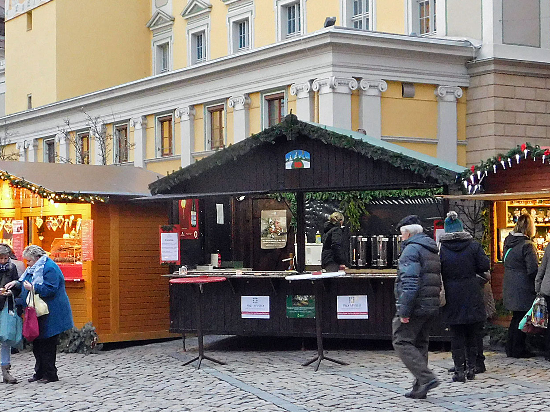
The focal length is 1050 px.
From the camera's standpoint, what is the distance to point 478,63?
87.5 feet

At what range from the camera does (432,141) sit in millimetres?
26649

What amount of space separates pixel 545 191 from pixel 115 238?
7022 mm

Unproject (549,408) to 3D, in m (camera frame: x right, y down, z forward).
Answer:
(2.49, 1.84, 9.41)

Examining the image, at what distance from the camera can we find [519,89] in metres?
26.9

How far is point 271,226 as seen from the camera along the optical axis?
16.1 m

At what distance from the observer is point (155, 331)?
679 inches

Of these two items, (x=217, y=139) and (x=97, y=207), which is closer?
(x=97, y=207)

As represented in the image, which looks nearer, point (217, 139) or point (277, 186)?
point (277, 186)

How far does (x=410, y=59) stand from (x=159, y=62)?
1795 cm

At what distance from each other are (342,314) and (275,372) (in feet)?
7.02

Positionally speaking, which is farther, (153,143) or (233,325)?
(153,143)

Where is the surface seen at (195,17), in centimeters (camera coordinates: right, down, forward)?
(-293, -701, 3934)

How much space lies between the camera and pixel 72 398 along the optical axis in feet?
37.7

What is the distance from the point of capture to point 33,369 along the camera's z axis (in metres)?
14.4

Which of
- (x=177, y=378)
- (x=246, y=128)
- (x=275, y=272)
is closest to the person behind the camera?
(x=177, y=378)

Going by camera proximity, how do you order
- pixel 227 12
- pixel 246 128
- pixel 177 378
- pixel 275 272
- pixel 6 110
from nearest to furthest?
1. pixel 177 378
2. pixel 275 272
3. pixel 246 128
4. pixel 227 12
5. pixel 6 110

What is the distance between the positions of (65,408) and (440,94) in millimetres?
17903

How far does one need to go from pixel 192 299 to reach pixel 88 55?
27.6m

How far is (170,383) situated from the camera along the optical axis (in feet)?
40.5

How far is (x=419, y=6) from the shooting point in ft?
97.0

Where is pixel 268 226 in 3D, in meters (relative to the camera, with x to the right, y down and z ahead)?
(-0.10, 0.32, 16.18)

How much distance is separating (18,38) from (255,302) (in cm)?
3198
